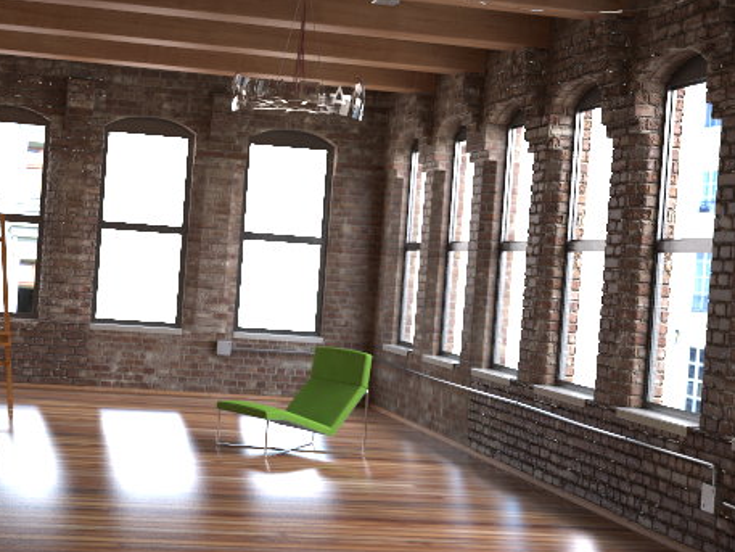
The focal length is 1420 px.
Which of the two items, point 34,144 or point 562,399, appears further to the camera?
point 34,144

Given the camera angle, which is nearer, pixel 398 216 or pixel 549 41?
pixel 549 41

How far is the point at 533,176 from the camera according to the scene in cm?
1066

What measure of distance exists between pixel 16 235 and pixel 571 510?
24.5 ft

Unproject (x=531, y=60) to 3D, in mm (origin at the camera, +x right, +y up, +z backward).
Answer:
(1186, 1563, -10403)

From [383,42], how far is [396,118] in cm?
300

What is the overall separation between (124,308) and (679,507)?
26.2ft

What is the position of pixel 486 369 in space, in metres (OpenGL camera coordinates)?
(0.97, -0.76, -11.69)

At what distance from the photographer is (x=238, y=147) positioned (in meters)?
14.7

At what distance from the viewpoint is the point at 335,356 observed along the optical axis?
1119 centimetres

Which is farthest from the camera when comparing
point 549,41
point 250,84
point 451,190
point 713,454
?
point 451,190

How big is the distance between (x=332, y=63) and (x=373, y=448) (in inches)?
145

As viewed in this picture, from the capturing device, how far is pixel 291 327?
15094mm

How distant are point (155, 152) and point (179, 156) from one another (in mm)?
255

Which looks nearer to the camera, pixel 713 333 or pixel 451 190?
pixel 713 333

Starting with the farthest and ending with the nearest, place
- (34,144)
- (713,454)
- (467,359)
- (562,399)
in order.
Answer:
(34,144) > (467,359) > (562,399) > (713,454)

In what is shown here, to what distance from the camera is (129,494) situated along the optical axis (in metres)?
8.33

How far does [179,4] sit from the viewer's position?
385 inches

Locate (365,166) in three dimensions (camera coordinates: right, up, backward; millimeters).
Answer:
(-21, 1153, -15050)

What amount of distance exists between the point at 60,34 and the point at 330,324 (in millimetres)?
4955

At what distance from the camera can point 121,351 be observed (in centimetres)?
1453

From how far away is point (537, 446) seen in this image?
10.2m

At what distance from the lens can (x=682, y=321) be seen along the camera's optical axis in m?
8.51
